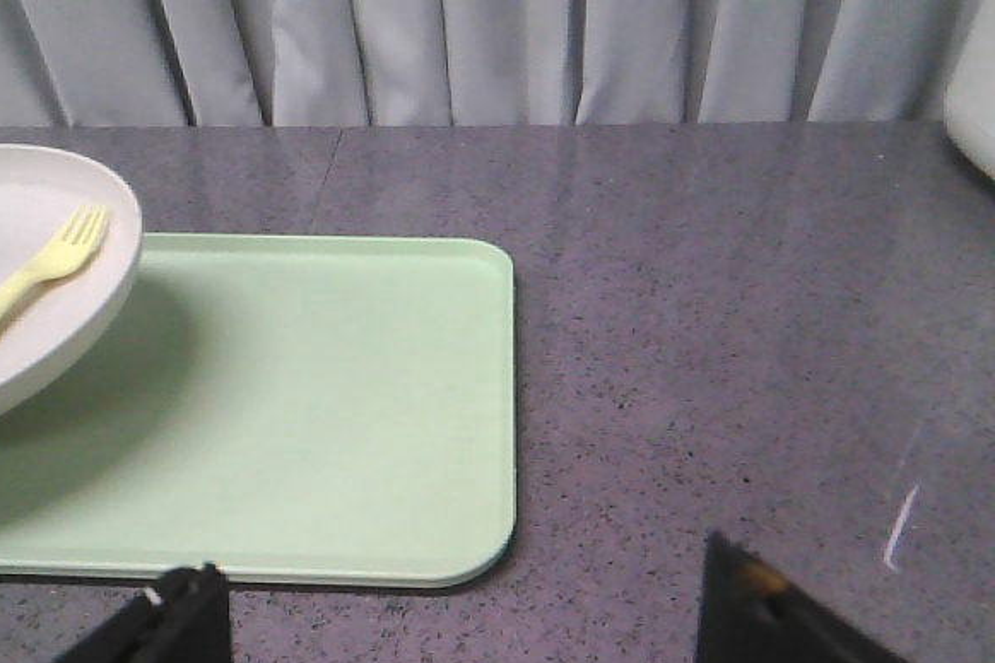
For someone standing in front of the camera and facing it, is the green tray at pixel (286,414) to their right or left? Right
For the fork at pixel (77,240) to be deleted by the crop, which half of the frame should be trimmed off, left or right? Left
